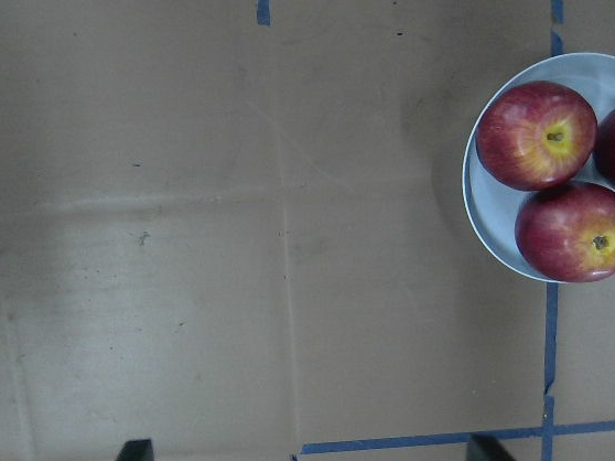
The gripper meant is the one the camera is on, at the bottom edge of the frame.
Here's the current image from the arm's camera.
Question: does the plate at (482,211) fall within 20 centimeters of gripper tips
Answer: No.

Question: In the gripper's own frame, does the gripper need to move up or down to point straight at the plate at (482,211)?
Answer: Up.

